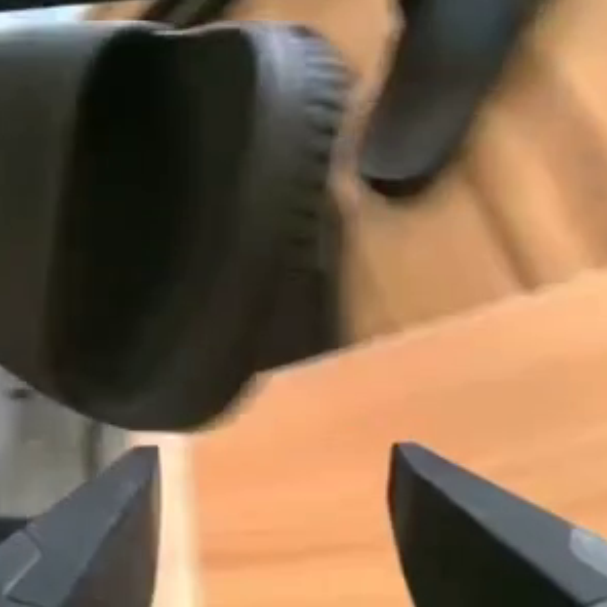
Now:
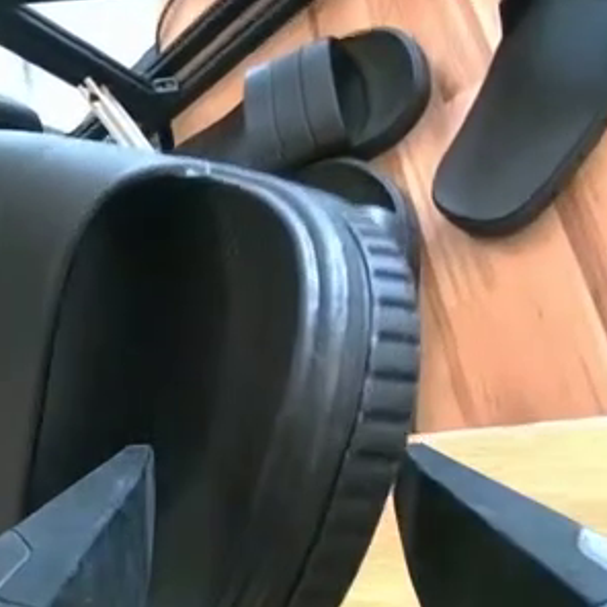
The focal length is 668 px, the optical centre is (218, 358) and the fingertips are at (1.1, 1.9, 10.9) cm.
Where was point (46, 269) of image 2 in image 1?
[54, 119]
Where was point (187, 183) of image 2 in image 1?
[160, 40]
